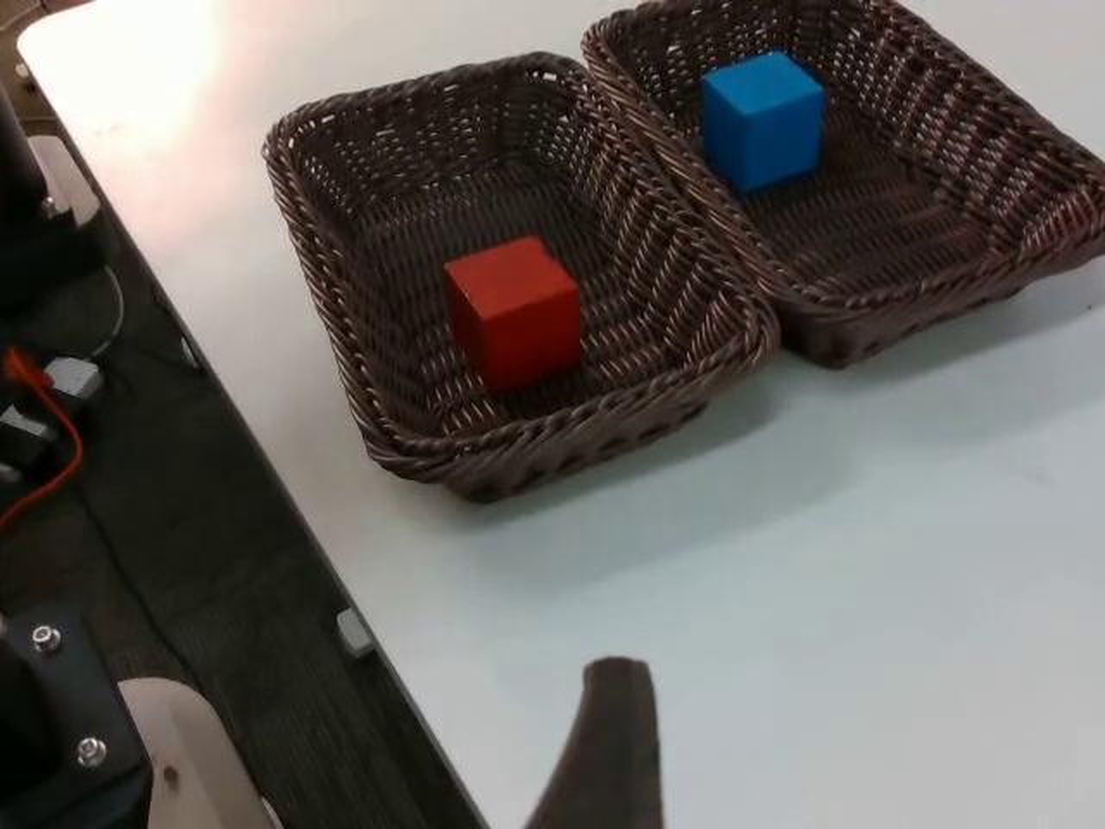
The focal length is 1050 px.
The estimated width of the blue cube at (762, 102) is 7.2 cm.
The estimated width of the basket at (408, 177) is 18.9 cm.
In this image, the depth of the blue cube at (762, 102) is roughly 57.5 cm.
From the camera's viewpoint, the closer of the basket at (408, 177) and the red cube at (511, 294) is the red cube.
